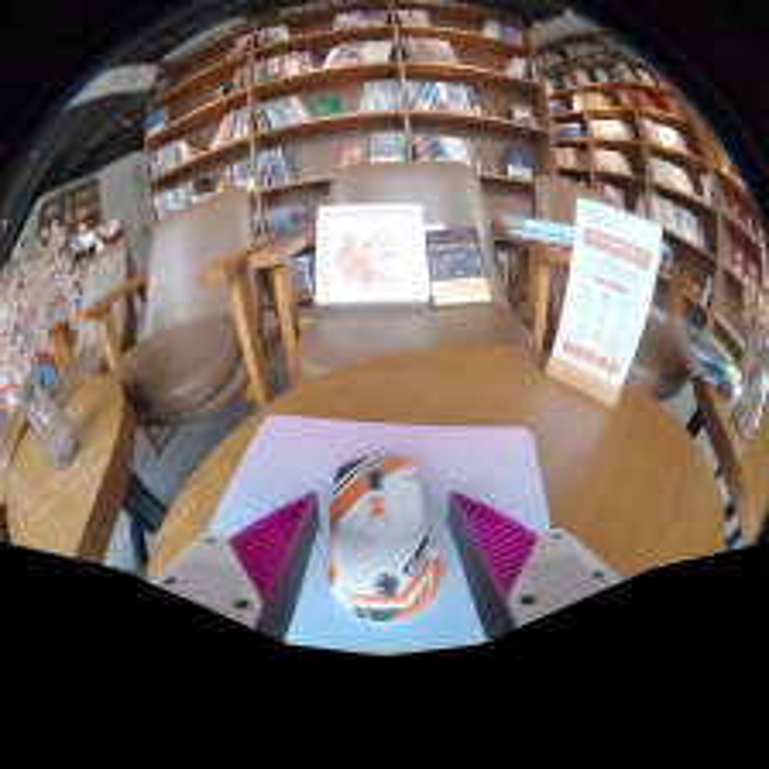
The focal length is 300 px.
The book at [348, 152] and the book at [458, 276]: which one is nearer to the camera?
The book at [458, 276].

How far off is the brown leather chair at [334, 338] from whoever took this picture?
615 mm.

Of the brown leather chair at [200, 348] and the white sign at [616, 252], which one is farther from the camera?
The brown leather chair.

